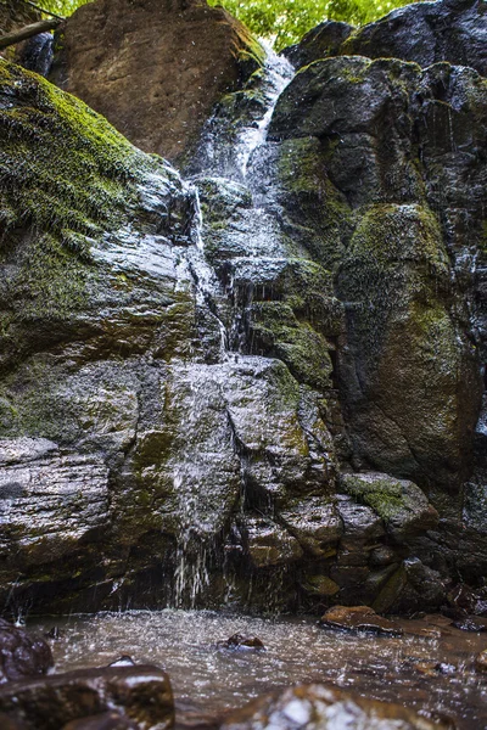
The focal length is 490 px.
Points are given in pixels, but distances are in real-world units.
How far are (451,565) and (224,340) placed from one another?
14.1 ft

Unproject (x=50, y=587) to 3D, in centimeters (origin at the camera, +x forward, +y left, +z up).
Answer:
(424, 166, -191)

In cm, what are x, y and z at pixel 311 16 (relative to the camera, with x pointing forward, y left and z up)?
(1423, -195, 1005)

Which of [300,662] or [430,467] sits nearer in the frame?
[300,662]

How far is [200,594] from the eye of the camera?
488 centimetres

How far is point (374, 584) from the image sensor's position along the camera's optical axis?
5449 millimetres

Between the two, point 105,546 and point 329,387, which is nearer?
point 105,546

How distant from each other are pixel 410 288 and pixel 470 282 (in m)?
1.34

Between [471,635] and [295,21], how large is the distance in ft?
51.8

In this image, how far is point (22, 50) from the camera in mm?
12242

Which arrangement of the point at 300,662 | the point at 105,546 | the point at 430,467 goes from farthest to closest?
1. the point at 430,467
2. the point at 105,546
3. the point at 300,662

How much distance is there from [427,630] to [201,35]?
12.0 m

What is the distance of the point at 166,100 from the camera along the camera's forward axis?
428 inches

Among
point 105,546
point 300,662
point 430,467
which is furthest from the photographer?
point 430,467

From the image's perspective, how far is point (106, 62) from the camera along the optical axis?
11.5 metres

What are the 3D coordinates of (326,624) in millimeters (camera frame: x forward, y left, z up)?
(4879, -824, -2567)

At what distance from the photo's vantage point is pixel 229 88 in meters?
10.9

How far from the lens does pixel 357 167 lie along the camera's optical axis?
318 inches

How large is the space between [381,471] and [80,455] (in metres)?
4.10

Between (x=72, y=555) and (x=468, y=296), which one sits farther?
(x=468, y=296)

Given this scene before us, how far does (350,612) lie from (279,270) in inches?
173

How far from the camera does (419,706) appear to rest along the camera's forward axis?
297 cm

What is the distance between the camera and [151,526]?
15.4 ft
